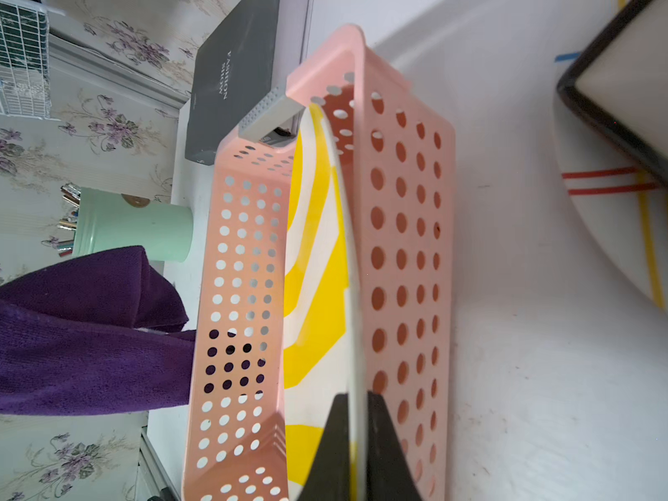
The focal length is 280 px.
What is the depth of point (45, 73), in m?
0.37
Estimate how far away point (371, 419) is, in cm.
8.1
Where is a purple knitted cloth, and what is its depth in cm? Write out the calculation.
Position in the image: (71, 362)
Edges: (61, 262), (76, 414)
Size in the image = √((76 − 61)² + (414 − 262)²) = 153 px
Actual size ≈ 10.3 cm
Distance = focal length × actual size / size in the image = 280 × 10.3 / 153 = 18.8 cm
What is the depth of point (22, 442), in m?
0.53
